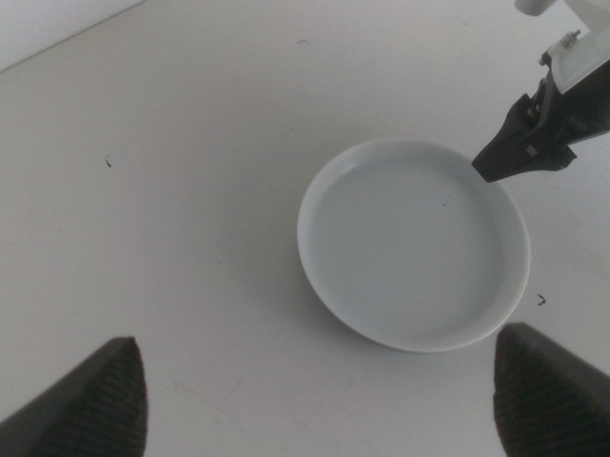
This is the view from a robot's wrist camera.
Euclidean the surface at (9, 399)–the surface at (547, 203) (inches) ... 18.3
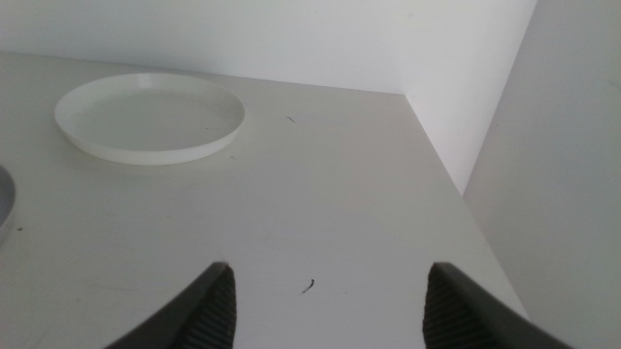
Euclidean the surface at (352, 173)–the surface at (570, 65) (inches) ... 11.5
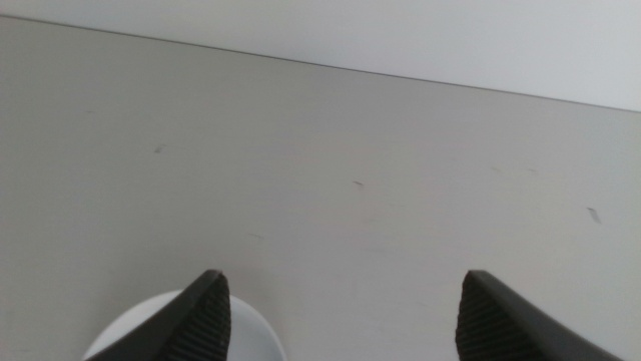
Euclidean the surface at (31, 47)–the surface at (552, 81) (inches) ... 24.3
